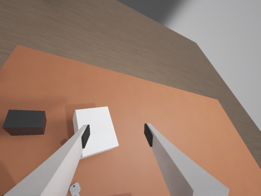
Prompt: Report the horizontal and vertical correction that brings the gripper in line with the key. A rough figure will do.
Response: Shift it 10 centimeters to the left and 20 centimeters down.

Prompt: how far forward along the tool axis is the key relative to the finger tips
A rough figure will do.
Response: The key: 8 centimeters.

